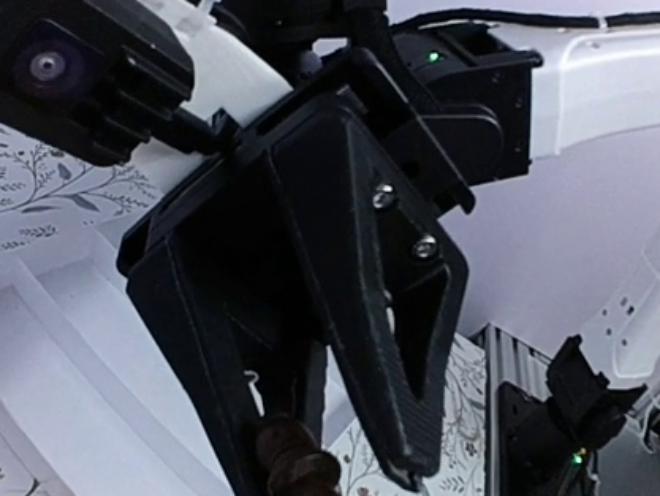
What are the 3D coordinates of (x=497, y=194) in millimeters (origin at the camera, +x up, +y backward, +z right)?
(65, -622, 200)

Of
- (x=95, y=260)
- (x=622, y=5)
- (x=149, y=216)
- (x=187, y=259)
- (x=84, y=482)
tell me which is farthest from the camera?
(x=622, y=5)

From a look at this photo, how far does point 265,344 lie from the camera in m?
0.151

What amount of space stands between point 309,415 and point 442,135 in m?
0.116

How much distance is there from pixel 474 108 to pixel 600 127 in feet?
0.263

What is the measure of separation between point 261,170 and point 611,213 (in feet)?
1.930

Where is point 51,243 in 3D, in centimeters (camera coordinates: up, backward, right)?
(0.5, -38.8, -22.0)

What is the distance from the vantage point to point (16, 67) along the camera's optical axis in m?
0.093

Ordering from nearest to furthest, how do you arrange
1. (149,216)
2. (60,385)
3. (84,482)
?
(149,216) → (84,482) → (60,385)

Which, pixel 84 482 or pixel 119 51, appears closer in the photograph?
pixel 119 51

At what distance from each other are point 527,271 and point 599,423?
271mm

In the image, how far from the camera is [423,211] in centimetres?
14.4

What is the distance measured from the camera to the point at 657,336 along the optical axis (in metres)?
0.379

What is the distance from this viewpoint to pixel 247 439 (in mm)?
111

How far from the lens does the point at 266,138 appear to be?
0.135 meters

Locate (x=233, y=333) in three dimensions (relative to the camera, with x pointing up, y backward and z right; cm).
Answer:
(-2.3, -14.5, -2.7)

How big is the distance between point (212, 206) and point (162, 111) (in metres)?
0.031

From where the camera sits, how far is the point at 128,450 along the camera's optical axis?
31.9 cm

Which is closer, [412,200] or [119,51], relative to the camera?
[119,51]

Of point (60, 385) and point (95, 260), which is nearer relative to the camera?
point (60, 385)

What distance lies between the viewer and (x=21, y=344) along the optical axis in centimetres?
33.7

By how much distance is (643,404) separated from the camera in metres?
0.679

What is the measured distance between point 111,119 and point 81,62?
0.61 inches
